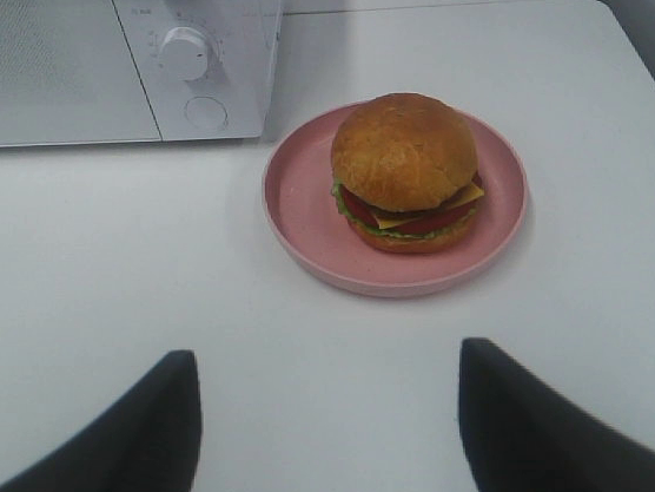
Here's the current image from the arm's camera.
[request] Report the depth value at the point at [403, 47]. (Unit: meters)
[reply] 0.637 meters
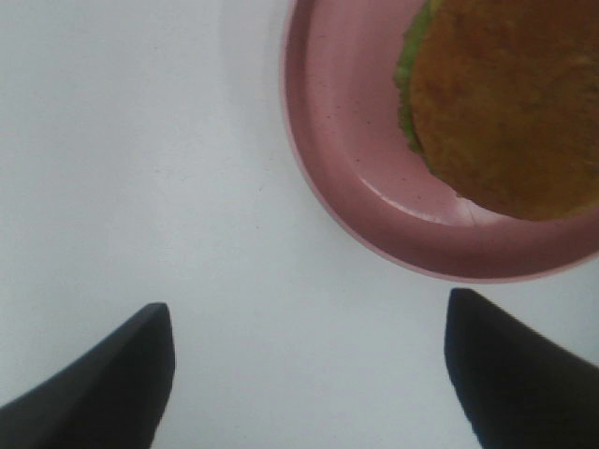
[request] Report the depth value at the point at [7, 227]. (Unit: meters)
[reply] 0.278 meters
